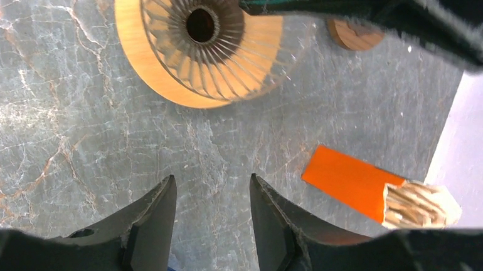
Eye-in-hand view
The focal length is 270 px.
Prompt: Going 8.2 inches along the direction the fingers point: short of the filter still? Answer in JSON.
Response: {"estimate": false}

